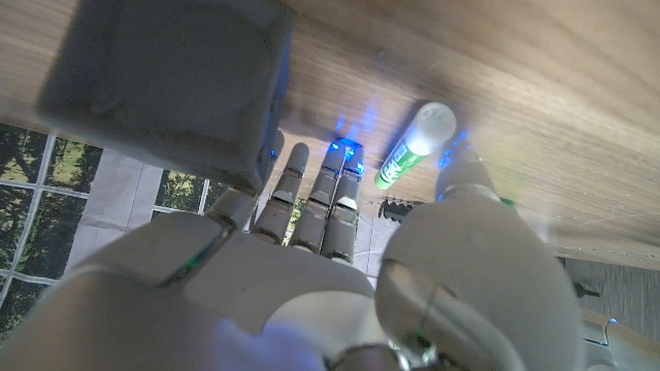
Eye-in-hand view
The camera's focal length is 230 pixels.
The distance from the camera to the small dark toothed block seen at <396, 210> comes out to 34.4cm.
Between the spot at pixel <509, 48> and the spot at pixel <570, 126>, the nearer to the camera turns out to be the spot at pixel <509, 48>.
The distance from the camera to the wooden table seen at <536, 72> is 7.7cm.
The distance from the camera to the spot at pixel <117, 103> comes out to 6.3cm.
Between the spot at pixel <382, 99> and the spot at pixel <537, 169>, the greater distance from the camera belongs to the spot at pixel <537, 169>.
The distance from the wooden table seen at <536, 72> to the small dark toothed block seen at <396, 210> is 27.5cm.
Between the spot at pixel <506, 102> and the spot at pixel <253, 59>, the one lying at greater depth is the spot at pixel <506, 102>.
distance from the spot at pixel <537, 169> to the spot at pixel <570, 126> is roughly 5.9cm
